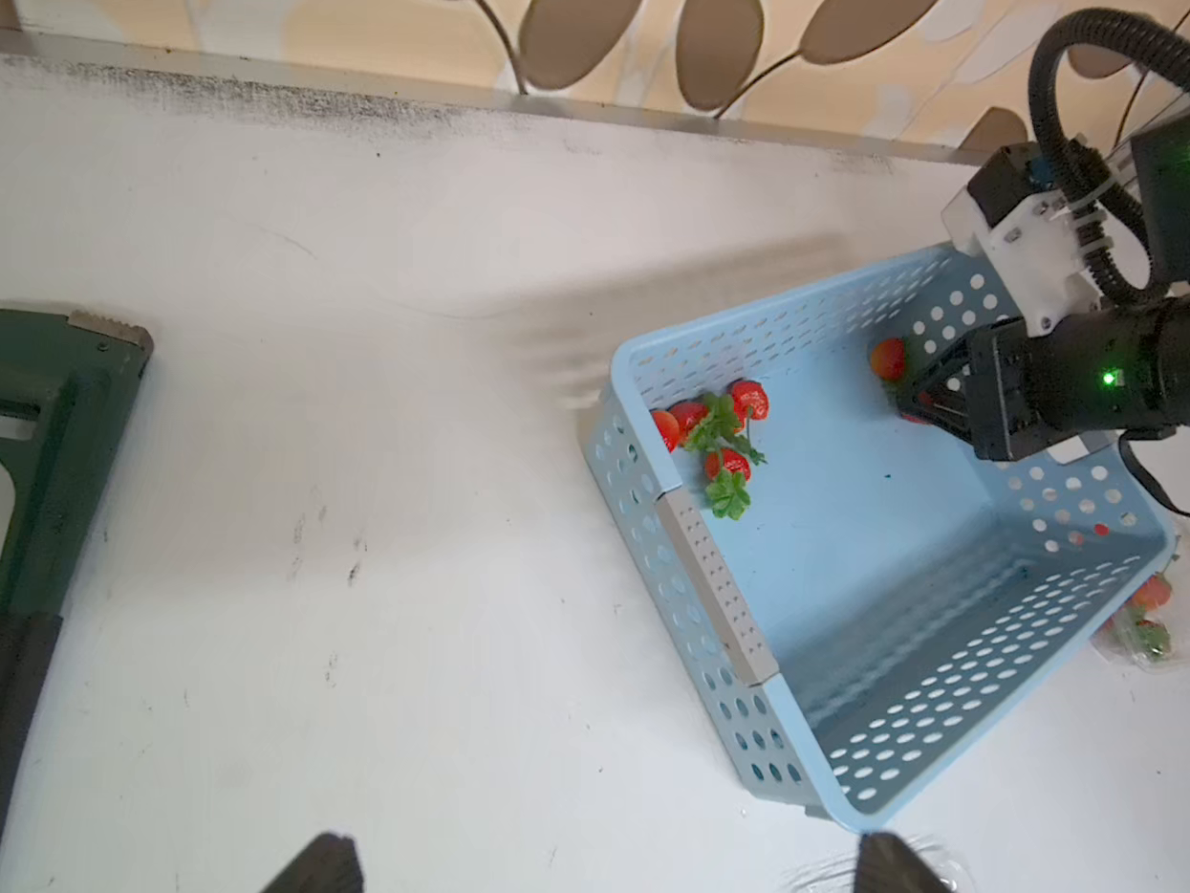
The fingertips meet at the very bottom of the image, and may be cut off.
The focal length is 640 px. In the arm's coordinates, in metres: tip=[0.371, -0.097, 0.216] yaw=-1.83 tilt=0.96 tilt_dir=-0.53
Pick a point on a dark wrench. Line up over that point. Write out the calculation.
Dark wrench: pixel (2, 626)
Going straight down, the gripper lands at: (441, 837)
Error right in the image ≈ -0.163 m
Error up in the image ≈ 0.064 m
Image right, in the arm's axes = (cos(yaw), sin(yaw)) = (cos(-1.83), sin(-1.83)) = (-0.256, -0.967)
Image up, in the arm's axes = (-sin(yaw), cos(yaw)) = (0.967, -0.256)
Move = error right × image right + error up × image up = -0.163 × (-0.256, -0.967) + 0.064 × (0.967, -0.256) = (0.104, 0.141) m
Target = tip + move = (0.371, -0.097) + (0.104, 0.141) = (0.475, 0.044) m
Distance to move = √(0.104² + 0.141²) = 0.175 m
Already lined up (within 0.02 m)? 0.175 ≥ 0.02, so no
